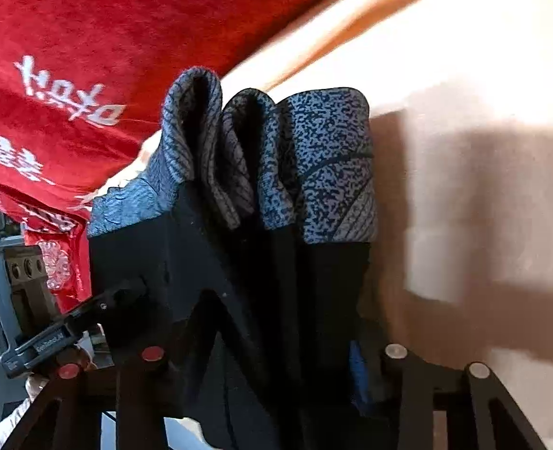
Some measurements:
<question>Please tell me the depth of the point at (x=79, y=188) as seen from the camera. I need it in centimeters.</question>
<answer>The point at (x=79, y=188) sits 52.7 centimetres from the camera.</answer>
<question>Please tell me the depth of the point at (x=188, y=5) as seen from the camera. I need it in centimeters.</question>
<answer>The point at (x=188, y=5) sits 12.2 centimetres from the camera.</answer>
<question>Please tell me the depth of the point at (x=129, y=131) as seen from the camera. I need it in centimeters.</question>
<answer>The point at (x=129, y=131) sits 30.2 centimetres from the camera.</answer>
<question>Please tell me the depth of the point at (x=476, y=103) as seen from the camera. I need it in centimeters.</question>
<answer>The point at (x=476, y=103) sits 8.9 centimetres from the camera.</answer>
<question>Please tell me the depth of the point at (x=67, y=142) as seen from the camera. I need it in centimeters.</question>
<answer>The point at (x=67, y=142) sits 34.6 centimetres from the camera.</answer>
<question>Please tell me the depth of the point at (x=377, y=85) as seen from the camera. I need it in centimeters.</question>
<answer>The point at (x=377, y=85) sits 12.3 centimetres from the camera.</answer>
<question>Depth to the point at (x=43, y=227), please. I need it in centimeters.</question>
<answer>From where the picture was taken, the point at (x=43, y=227) is about 124.8 centimetres away.</answer>
